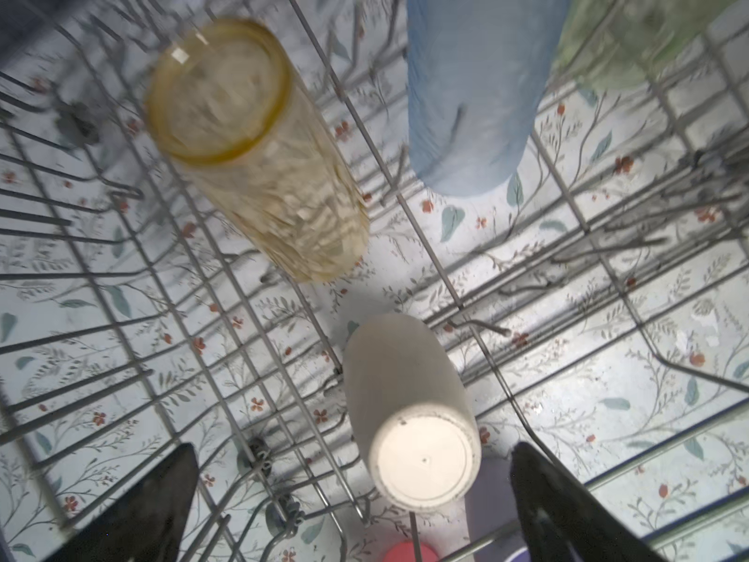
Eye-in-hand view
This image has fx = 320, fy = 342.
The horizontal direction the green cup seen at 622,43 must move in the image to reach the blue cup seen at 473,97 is left.
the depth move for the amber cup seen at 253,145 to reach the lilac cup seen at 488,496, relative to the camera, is farther
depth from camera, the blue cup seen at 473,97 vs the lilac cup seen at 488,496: closer
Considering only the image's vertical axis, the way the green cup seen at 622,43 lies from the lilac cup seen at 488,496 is up.
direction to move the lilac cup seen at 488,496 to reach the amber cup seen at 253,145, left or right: left
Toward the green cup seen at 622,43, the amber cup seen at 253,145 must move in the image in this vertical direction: up.
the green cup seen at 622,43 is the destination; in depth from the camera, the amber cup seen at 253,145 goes farther
